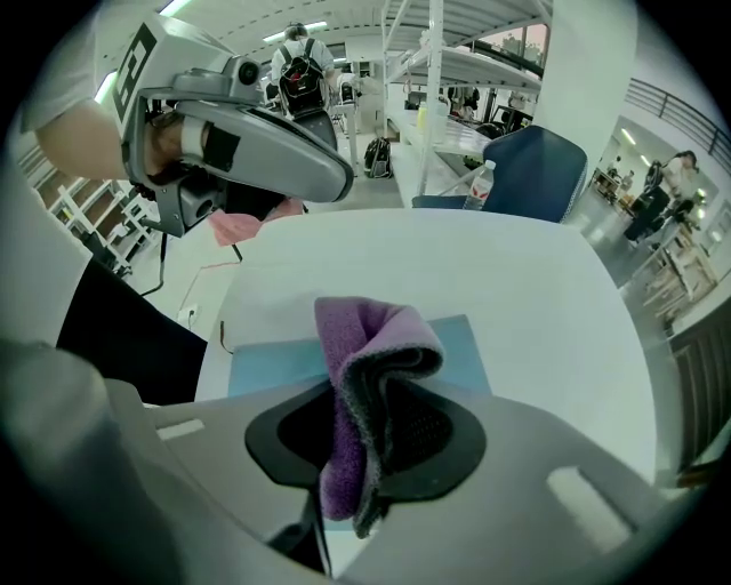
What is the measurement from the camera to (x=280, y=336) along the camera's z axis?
148 mm

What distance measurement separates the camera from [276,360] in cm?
13.4

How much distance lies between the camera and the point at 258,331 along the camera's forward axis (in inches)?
5.96

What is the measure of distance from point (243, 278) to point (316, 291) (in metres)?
0.11

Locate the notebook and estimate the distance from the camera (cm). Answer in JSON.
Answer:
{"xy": [272, 361], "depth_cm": 13.3}

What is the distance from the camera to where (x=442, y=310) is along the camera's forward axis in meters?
0.15

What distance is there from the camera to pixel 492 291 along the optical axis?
16.0 cm

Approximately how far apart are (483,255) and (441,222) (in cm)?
7.3

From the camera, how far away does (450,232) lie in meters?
0.21

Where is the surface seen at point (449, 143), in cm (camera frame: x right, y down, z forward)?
(39.8, -69.4, 63.2)

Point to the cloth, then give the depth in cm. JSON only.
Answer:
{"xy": [369, 354], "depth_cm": 8.3}

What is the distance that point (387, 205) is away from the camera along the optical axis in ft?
4.85

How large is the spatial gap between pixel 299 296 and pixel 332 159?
130 millimetres

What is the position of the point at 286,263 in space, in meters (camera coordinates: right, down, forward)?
(-0.097, -0.030, 0.197)

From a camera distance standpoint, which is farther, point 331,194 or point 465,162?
point 465,162

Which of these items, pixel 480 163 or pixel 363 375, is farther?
pixel 480 163

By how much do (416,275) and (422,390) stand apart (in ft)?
0.40

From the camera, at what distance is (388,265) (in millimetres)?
185

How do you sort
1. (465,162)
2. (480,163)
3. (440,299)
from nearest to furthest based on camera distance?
(440,299), (480,163), (465,162)
